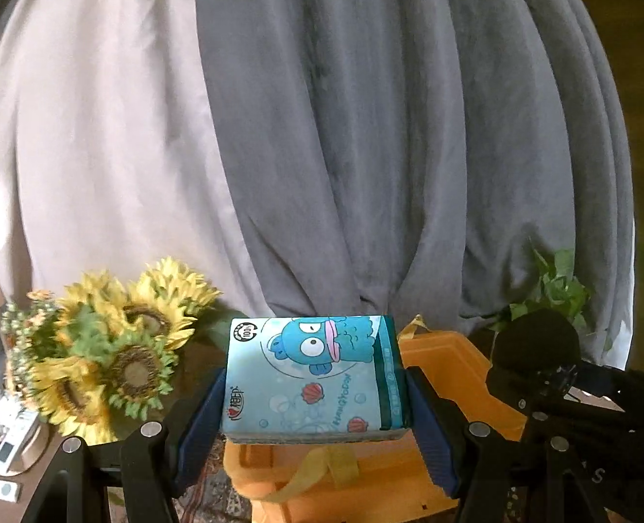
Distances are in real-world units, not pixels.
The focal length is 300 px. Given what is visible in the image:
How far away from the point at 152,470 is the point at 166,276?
279 mm

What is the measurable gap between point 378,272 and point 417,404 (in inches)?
13.78

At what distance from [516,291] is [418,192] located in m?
0.282

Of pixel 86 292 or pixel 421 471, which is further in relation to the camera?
pixel 86 292

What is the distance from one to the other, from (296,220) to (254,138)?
12.3 centimetres

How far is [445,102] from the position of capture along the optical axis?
0.313 metres

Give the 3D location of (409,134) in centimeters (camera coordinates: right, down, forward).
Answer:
(12.6, -18.5, 39.2)

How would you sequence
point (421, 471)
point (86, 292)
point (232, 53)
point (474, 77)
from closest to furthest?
1. point (421, 471)
2. point (86, 292)
3. point (232, 53)
4. point (474, 77)

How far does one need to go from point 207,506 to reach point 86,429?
185 millimetres

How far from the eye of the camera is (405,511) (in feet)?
0.768

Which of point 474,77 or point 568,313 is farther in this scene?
point 474,77

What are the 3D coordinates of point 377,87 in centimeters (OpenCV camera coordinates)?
(7.6, -24.3, 35.8)

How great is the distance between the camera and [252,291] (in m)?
0.471

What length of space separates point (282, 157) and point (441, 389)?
0.384 m

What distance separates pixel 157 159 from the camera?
0.321 meters

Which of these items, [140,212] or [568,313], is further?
[140,212]

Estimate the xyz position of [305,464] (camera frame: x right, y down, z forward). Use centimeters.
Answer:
(-1.1, 14.8, 18.2)

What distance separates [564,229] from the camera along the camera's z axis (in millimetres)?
350

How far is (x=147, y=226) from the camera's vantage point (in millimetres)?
367

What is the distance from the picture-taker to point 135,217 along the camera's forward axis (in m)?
0.367

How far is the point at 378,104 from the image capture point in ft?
1.196

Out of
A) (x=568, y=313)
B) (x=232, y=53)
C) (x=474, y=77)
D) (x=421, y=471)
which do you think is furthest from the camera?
(x=474, y=77)

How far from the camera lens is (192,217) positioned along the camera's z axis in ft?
1.184
